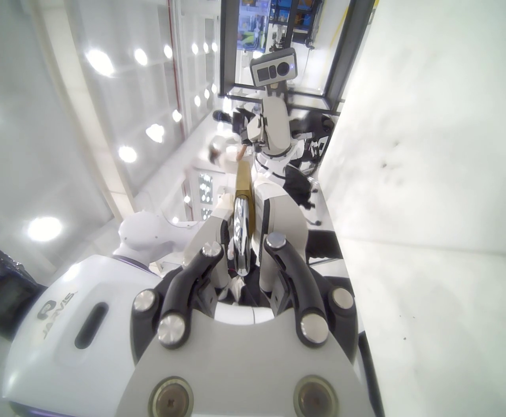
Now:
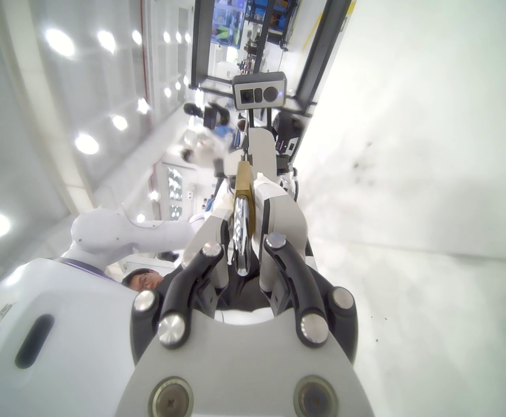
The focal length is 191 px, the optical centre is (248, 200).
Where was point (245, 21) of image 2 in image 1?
[269, 24]
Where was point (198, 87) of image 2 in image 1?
[226, 95]
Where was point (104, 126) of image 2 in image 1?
[141, 136]
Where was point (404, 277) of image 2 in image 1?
[433, 275]
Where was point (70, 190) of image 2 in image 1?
[113, 196]
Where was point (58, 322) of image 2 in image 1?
[112, 308]
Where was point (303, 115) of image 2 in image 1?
[331, 113]
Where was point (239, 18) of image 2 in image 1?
[264, 22]
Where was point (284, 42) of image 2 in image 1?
[309, 40]
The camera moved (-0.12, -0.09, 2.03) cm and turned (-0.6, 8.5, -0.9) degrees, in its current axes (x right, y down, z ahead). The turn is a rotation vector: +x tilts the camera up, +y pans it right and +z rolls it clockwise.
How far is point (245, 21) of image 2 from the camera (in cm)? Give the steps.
Match in image 1: (269, 24)
Lens distortion: too large to triangulate
Depth ≈ 363.4 cm
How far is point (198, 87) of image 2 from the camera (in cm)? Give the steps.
Match in image 1: (226, 95)
Lens distortion: small
Corrected for the turn = (226, 95) rotated by (0.6, -8.5, 0.9) degrees = (198, 89)
Disparity in y = 89 - 87 = 2 px, too small to triangulate
Depth ≈ 109.5 cm
